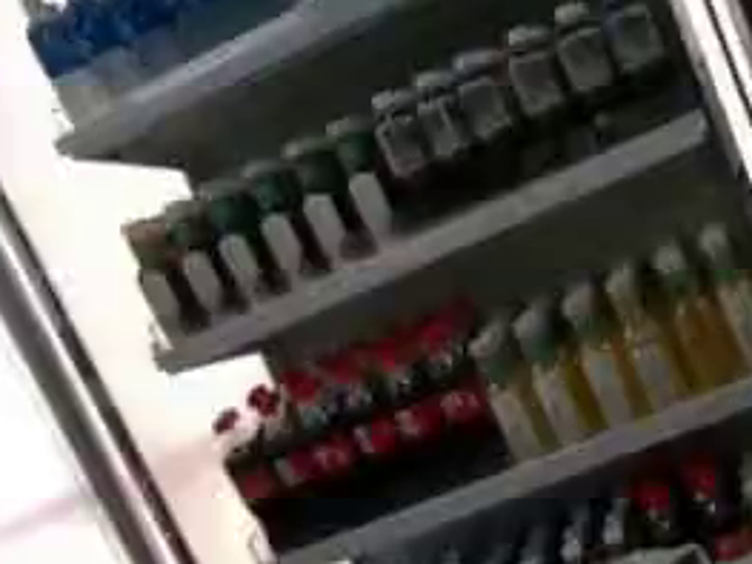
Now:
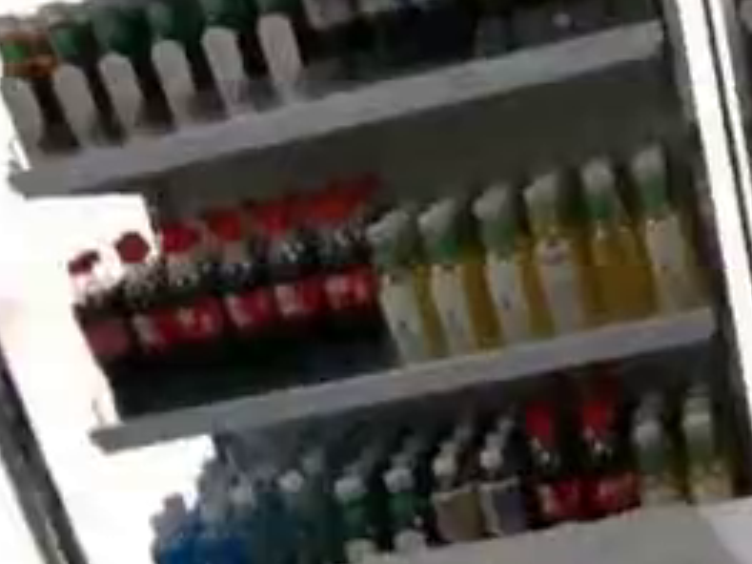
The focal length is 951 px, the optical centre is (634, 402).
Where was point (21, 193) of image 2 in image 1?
[165, 370]
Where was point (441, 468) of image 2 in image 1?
[569, 552]
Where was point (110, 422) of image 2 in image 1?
[265, 561]
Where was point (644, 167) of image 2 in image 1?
[710, 243]
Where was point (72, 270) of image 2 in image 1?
[218, 429]
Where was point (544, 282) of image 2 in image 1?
[636, 363]
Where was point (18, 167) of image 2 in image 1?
[160, 348]
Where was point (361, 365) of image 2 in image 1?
[481, 470]
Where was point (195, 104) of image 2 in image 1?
[304, 264]
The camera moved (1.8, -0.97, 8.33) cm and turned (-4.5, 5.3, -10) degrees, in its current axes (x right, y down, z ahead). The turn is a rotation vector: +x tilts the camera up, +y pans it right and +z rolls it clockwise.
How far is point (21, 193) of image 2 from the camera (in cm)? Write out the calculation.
Match in image 1: (165, 370)
Lens distortion: too large to triangulate
Depth: about 127.8 cm
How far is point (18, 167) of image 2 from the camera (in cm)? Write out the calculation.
Match in image 1: (160, 348)
Lens distortion: too large to triangulate
Depth: about 128.9 cm
